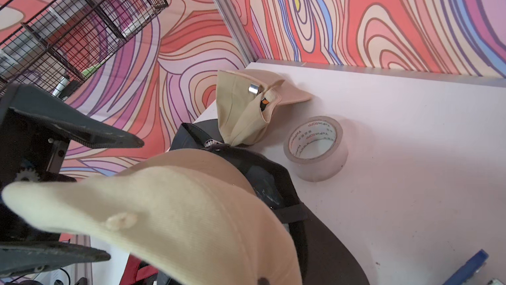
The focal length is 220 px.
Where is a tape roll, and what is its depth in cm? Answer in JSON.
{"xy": [303, 147], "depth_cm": 42.5}
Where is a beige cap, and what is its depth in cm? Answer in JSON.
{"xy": [243, 122], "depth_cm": 42.5}
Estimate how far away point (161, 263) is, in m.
0.07
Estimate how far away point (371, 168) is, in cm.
34.3
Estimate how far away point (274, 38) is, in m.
0.66
